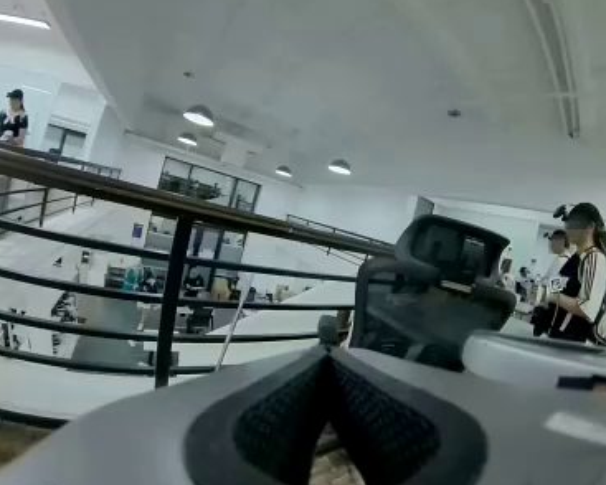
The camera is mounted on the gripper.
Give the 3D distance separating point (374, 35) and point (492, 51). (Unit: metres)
~1.38 meters
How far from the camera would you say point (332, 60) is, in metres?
2.93 meters, roughly.
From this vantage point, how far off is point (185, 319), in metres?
Point (185, 319) sits about 5.59 meters away.
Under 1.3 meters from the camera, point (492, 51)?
no
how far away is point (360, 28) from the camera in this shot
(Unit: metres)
That's 2.29 meters.
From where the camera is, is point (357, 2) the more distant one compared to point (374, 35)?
no
